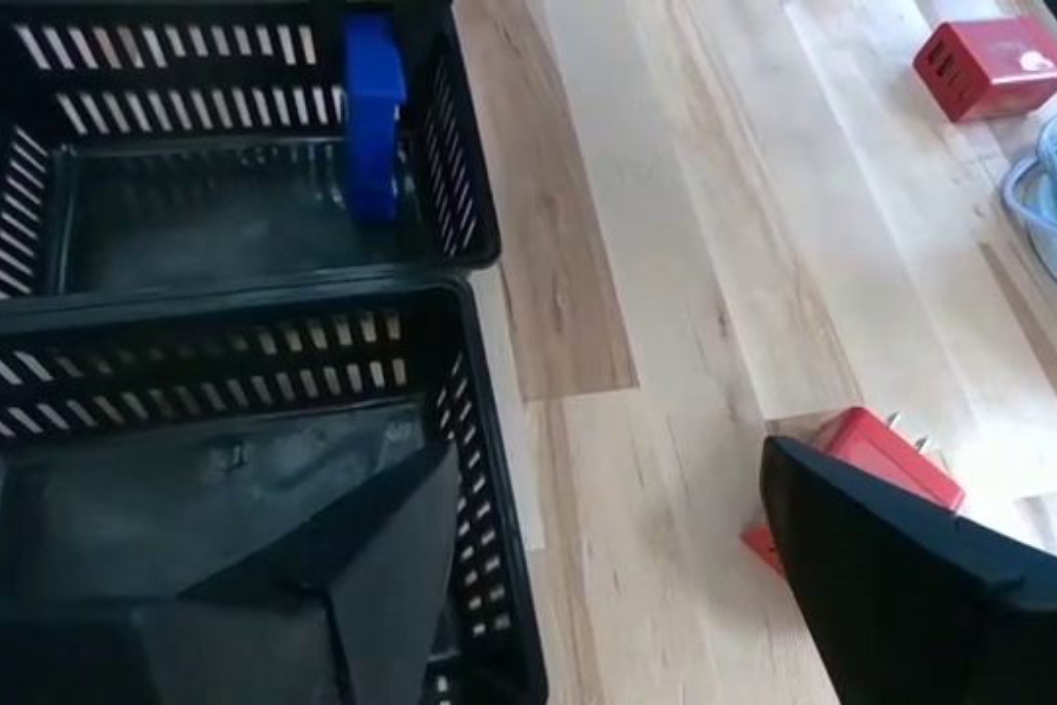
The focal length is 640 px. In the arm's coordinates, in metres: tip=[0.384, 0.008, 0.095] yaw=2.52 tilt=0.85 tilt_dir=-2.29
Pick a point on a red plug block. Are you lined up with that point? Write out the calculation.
Red plug block: pixel (991, 61)
Going straight down, the gripper lands at: (559, 563)
Gap right in the picture ≈ 0.206 m
Gap up in the picture ≈ 0.233 m
Picture right, in the arm's axes = (cos(yaw), sin(yaw)) = (cos(2.52), sin(2.52)) = (-0.813, 0.582)
Picture up, in the arm's axes = (-sin(yaw), cos(yaw)) = (-0.582, -0.813)
Move = gap right × picture right + gap up × picture up = 0.206 × (-0.813, 0.582) + 0.233 × (-0.582, -0.813) = (-0.303, -0.070) m
Target = tip + move = (0.384, 0.008) + (-0.303, -0.070) = (0.081, -0.062) m
Length of the move = √((-0.303)² + (-0.070)²) = 0.311 m
Lined up (within 0.02 m)? 0.311 ≥ 0.02, so no
